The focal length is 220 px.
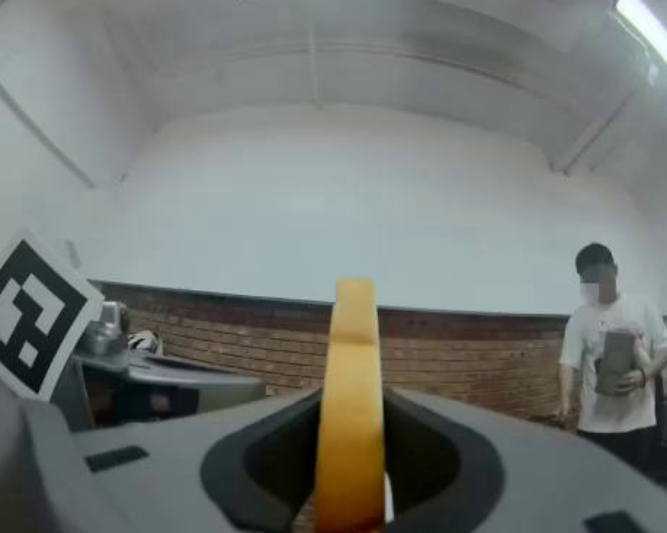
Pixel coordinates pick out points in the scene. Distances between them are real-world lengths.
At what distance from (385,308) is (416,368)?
1.151 ft

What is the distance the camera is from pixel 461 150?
1.396 metres

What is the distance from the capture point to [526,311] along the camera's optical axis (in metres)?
0.907

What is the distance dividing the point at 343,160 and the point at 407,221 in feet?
1.952

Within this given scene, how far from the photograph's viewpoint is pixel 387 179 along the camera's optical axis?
1.286m

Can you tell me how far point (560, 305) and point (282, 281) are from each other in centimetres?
160.5

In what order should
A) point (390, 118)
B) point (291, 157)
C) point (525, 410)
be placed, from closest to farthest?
1. point (525, 410)
2. point (291, 157)
3. point (390, 118)

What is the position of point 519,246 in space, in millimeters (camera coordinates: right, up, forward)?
(1126, 146, 1063)

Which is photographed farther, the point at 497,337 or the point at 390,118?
the point at 390,118

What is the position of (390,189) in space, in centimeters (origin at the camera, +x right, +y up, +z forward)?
(33.0, 46.6, 125.4)

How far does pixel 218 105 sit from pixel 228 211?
1265 mm

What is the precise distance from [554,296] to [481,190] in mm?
828

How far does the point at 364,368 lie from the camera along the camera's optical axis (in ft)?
0.296

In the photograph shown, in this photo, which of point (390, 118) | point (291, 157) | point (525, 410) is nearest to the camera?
point (525, 410)

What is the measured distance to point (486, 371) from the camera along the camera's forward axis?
0.938 meters

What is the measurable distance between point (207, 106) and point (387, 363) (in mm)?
2513

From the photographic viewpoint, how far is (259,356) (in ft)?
3.528

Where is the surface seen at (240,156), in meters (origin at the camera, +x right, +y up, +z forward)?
(-0.664, 0.777, 1.447)

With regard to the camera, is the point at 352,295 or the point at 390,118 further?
the point at 390,118

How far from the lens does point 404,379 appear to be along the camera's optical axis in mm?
973

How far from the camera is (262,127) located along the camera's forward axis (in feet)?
5.141

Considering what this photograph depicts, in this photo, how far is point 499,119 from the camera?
147.0cm
